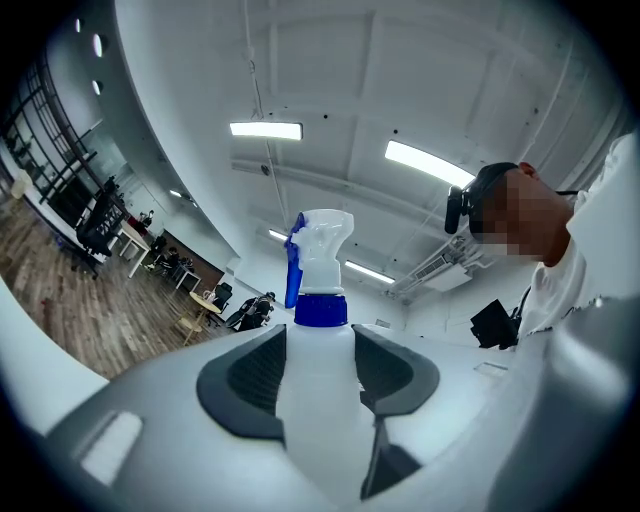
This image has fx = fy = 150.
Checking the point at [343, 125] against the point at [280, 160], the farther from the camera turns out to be the point at [280, 160].
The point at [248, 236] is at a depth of 15 feet.
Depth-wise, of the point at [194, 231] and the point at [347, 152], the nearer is the point at [347, 152].
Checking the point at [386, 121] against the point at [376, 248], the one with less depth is the point at [386, 121].
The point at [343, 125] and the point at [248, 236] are 13 feet apart.
